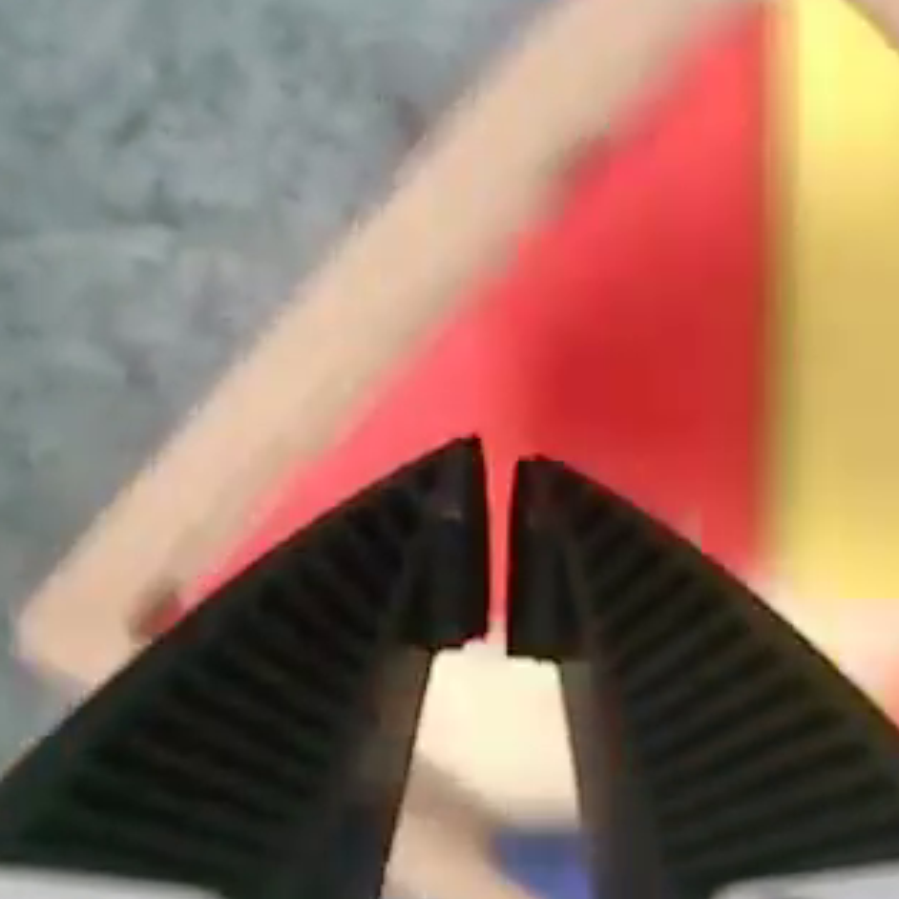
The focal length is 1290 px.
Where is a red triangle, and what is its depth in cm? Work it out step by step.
Pixel: (611, 350)
Endpoints: (481, 289), (756, 540)
Apparent size = √((756 − 481)² + (540 − 289)²) = 372 px
Real size ≈ 4.3 cm
Depth = focal length × real size / apparent size = 1290 × 4.3 / 372 = 14.9 cm
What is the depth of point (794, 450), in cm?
14.1
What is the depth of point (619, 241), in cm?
13.2
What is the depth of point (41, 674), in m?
0.16
